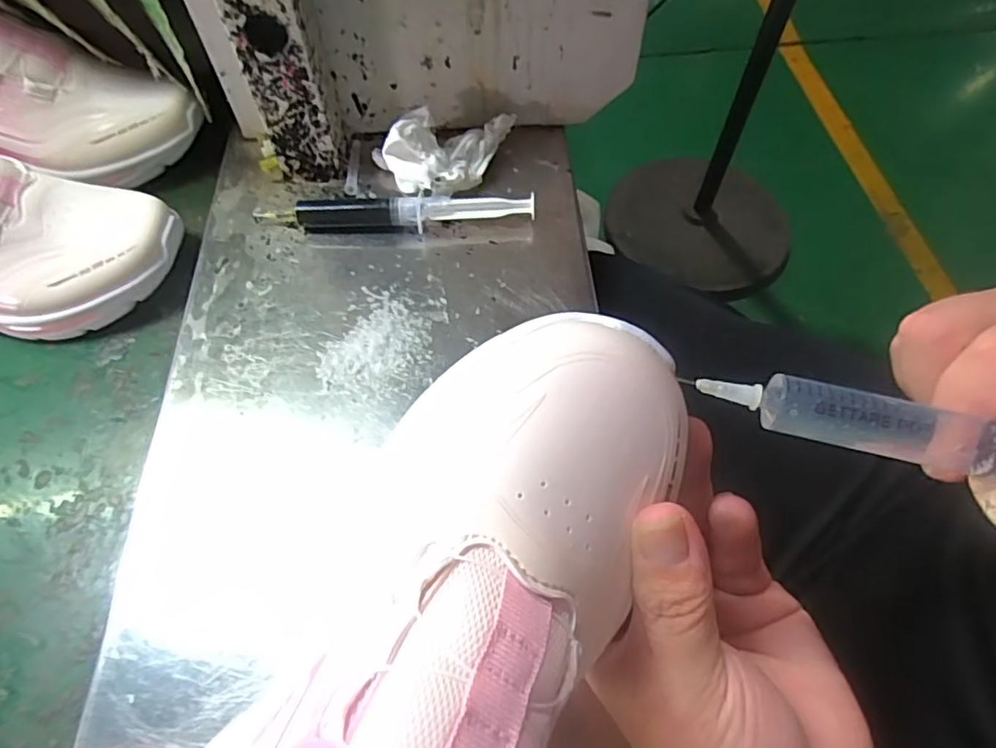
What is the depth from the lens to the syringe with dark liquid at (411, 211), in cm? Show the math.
Opposite edges: (255, 219), (535, 212)
Actual span parallel to the image plane ≈ 17.3 cm
Apparent span = √((535 - 255)² + (219 - 212)²) = 280 px
Focal length ≈ 590 px
Depth = focal length × actual span / apparent span = 590 × 17.3 / 280 = 36.5 cm
